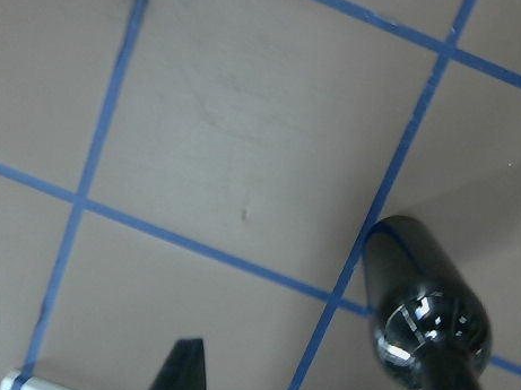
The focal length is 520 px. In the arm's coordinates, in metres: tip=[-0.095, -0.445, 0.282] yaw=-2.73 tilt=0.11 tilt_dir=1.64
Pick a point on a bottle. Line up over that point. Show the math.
Bottle: at (428, 322)
Where the gripper would land: (348, 157)
Offset right in the image: about 0.043 m
Offset up in the image: about -0.064 m
Image right, in the arm's axes = (cos(yaw), sin(yaw)) = (cos(-2.73), sin(-2.73)) = (-0.916, -0.400)
Image up, in the arm's axes = (-sin(yaw), cos(yaw)) = (0.400, -0.916)
Move = offset right * image right + offset up * image up = 0.043 * (-0.916, -0.400) + (-0.064) * (0.400, -0.916) = (-0.065, 0.041) m
Goal = tip + move = (-0.095, -0.445) + (-0.065, 0.041) = (-0.160, -0.404) m
Length of the move = sqrt((-0.065)^2 + 0.041^2) = 0.077 m
Lined up before the move (within 0.02 m)? 0.077 >= 0.02, so no
